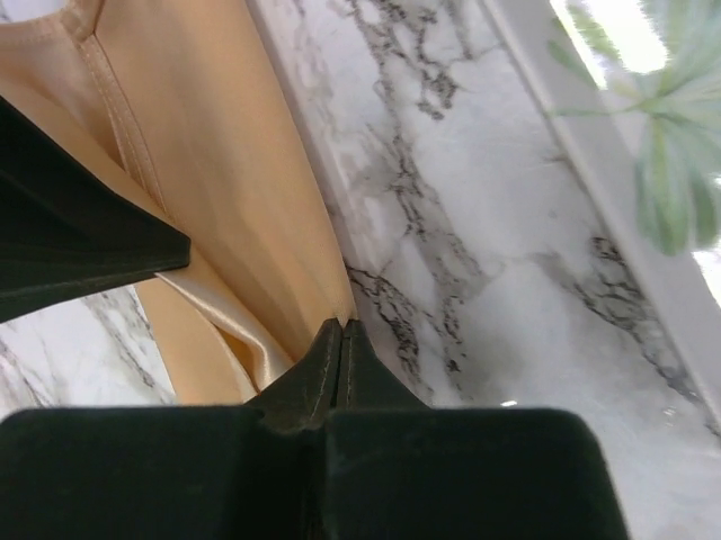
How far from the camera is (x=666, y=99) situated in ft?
0.325

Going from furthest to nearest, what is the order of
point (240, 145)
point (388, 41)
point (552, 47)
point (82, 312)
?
point (82, 312) → point (240, 145) → point (388, 41) → point (552, 47)

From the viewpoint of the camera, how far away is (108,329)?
21.4 centimetres

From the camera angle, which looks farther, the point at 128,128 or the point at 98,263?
the point at 128,128

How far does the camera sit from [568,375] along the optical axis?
130 mm

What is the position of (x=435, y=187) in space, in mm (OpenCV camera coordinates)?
(21, -25, 132)

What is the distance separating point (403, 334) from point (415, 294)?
0.050 ft

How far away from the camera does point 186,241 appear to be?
149mm

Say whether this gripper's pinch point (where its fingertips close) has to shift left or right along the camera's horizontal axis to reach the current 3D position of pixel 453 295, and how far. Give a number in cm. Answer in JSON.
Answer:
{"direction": "right", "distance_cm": 3.4}

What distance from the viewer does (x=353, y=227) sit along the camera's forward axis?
14.6 cm

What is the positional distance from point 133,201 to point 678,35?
0.533 feet

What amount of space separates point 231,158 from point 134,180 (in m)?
0.044

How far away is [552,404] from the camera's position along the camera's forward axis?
0.134m

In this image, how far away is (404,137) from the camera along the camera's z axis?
13.2cm

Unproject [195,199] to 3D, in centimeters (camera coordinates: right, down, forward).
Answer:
(-6.2, -2.7, 16.2)

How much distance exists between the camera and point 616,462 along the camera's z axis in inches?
5.12

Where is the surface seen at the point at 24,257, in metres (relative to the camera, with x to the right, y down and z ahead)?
(-0.073, -0.003, 0.094)

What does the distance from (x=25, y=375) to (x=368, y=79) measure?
0.878 feet

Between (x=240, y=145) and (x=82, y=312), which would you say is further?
(x=82, y=312)

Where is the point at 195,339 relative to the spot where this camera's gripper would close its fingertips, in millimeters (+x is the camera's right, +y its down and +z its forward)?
(-58, 6, 19)

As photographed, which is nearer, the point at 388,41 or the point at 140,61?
the point at 388,41

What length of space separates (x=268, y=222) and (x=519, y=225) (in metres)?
0.081

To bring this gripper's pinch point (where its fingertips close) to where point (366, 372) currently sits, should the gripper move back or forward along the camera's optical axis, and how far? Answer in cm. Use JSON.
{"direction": "back", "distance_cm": 5.3}

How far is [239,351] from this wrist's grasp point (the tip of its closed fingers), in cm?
4.1

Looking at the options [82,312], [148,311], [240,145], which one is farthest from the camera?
[82,312]

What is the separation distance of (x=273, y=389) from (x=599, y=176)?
9.3 centimetres

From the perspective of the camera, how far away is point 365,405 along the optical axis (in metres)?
0.078
